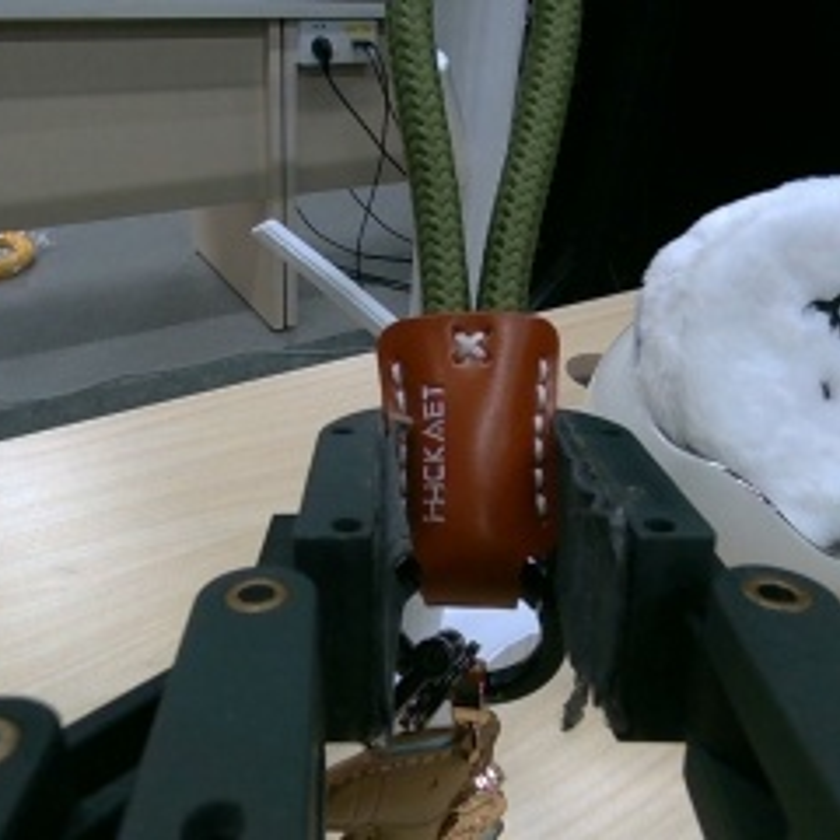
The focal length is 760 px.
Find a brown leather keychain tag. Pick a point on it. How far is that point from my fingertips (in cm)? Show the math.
Where the fingertips would meet: pixel (478, 463), depth ≈ 11.2 cm
Brown leather keychain tag: pixel (467, 362), depth ≈ 9.8 cm
Ahead = object depth − fingertip depth = 9.8 − 11.2 = -1.4 cm
Right of the fingertips ≈ -0.3 cm
Down from the fingertips ≈ -1.4 cm
Total distance = √(ahead² + right² + down²) = √((-1.4)² + (-0.3)² + (-1.4)²) = 2.0 cm
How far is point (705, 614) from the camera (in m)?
0.07
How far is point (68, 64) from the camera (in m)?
1.22
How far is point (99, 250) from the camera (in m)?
1.96
